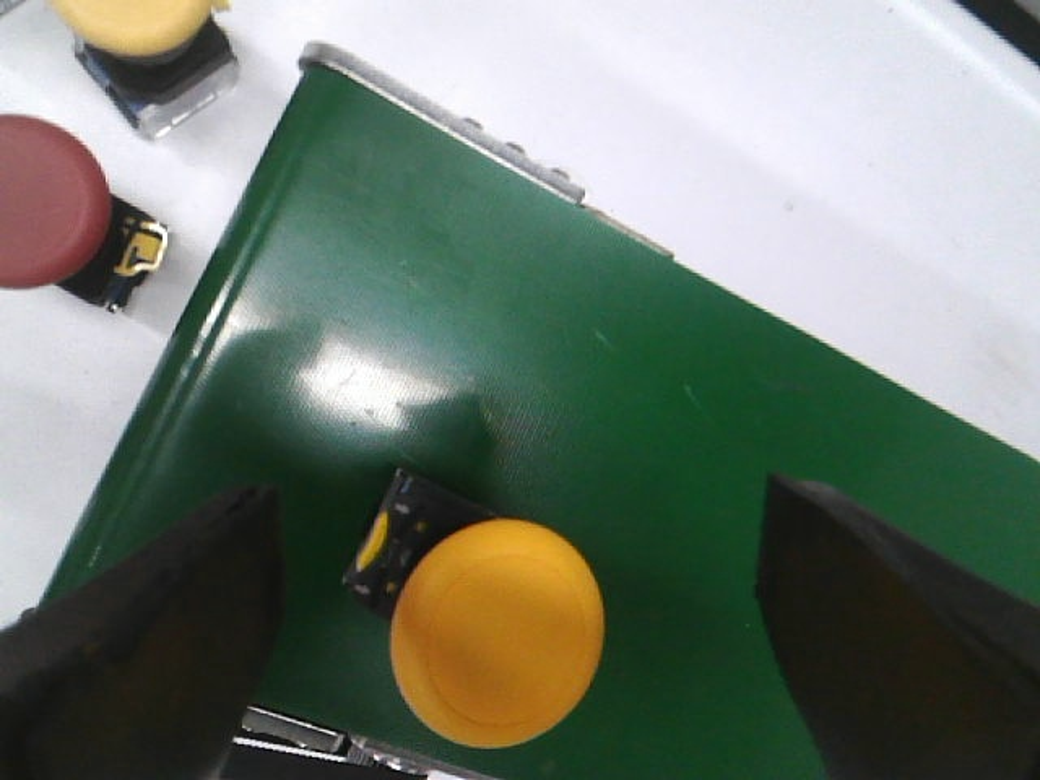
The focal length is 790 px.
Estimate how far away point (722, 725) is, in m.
0.23
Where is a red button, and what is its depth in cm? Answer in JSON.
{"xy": [46, 197], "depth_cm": 17.6}
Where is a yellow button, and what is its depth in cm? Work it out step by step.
Position in the image: (496, 631)
Endpoints: (403, 586), (592, 681)
Size in the image = √((592 − 403)² + (681 − 586)²) = 212 px
Actual size ≈ 4.0 cm
Depth = focal length × actual size ÷ size in the image = 790 × 4.0 ÷ 212 = 14.9 cm
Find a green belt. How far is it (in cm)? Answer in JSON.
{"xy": [650, 376], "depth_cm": 22.6}
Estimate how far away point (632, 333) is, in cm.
22.4
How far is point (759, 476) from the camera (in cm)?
23.6
